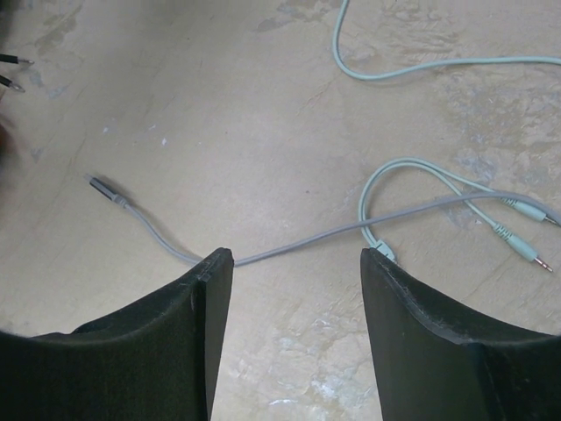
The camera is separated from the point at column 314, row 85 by 34.4 centimeters.
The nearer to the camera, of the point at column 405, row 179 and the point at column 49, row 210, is the point at column 405, row 179.
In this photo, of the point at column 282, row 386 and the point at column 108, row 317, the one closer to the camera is the point at column 108, row 317.
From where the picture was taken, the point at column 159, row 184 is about 36.4 centimeters away.
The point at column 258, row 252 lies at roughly 32.3 centimeters from the camera.
